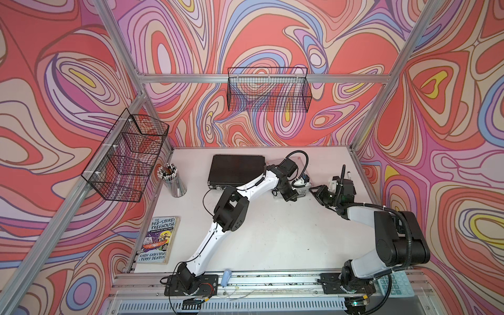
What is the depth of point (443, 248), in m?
0.682
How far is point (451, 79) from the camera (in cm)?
64.6
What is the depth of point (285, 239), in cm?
86.8
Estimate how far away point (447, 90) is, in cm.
66.3
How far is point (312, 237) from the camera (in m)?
0.873
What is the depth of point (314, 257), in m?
0.820
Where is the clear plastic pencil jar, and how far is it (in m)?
(167, 171), 0.911 m
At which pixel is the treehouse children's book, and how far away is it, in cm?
(161, 237), 83.9 cm
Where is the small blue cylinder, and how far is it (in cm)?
(226, 274), 74.1 cm
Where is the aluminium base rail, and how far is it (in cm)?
(331, 289), 73.5 cm
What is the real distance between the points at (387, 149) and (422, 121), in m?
0.216
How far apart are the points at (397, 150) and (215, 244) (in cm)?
88.9
